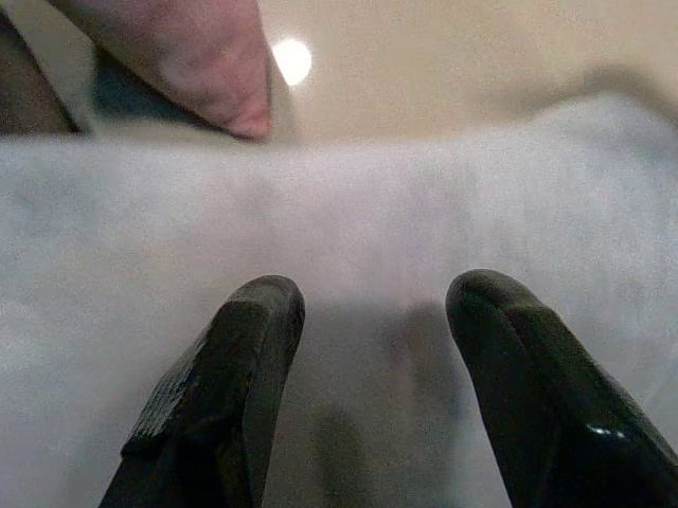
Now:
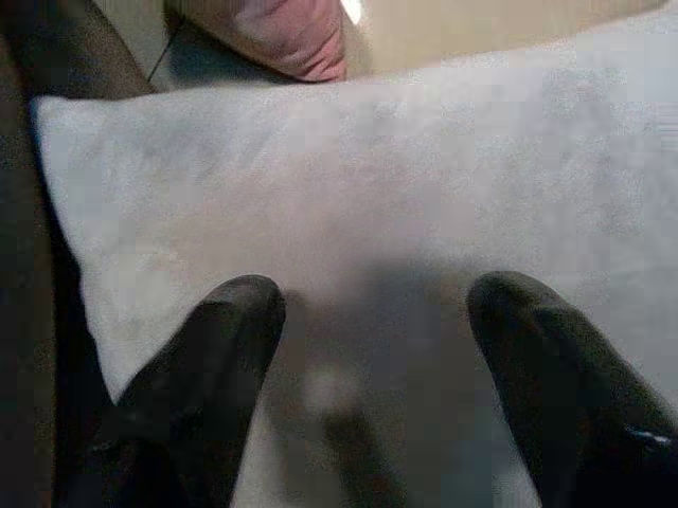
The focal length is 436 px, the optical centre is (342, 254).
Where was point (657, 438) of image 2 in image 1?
on the gripper
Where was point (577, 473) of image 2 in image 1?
on the gripper
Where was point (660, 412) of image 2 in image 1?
on the gripper
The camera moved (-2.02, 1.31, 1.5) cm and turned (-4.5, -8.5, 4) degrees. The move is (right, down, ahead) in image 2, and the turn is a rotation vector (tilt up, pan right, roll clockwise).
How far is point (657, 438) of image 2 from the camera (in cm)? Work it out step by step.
Same point in image 1: it moves with the camera, so can't triangulate
Depth by eye ≈ 5.7 cm
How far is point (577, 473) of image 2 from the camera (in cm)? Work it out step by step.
Same point in image 1: it moves with the camera, so can't triangulate
Depth by eye ≈ 6.5 cm
